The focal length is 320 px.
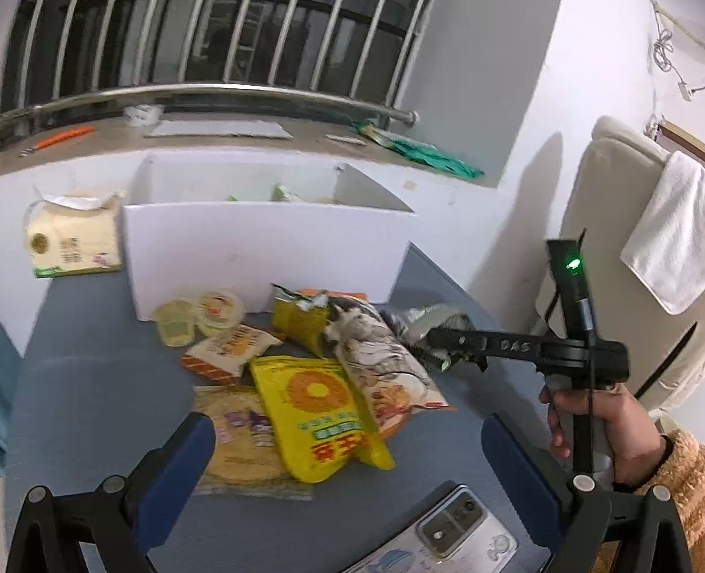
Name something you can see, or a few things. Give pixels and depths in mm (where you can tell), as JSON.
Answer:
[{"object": "window ledge", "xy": [220, 143]}, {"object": "towel", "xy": [689, 235]}, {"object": "yellow packet", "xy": [321, 403], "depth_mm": 223}, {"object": "blue table", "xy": [94, 377], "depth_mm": 197}, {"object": "phone", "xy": [410, 572], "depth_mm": 137}, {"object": "tissue pack", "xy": [73, 240]}]

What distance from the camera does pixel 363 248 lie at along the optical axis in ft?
1.075

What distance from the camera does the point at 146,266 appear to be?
24.0 centimetres

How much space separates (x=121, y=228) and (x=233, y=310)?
0.193 meters

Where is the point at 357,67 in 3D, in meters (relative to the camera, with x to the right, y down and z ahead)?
(0.016, -0.668, 0.820)

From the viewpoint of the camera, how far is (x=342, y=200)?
0.476 metres

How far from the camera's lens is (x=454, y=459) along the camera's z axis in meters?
0.229

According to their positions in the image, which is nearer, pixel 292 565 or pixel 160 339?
pixel 292 565

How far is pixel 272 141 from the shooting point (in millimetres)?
520

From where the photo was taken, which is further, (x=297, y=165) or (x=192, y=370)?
(x=297, y=165)

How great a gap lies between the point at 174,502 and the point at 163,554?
0.403 feet

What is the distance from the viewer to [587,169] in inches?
22.37

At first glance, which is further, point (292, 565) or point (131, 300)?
point (131, 300)

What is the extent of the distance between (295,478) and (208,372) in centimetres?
11.0

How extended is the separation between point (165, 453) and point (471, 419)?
269mm

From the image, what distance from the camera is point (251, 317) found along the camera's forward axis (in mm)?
312

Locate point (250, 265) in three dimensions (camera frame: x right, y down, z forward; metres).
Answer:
(-0.093, -0.020, 0.286)

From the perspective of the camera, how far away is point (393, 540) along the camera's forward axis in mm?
156
